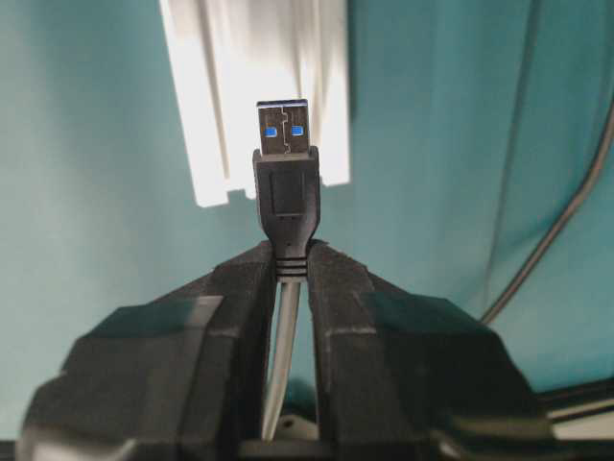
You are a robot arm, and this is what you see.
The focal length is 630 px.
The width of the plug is 1.6cm.
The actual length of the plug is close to 4.5cm.
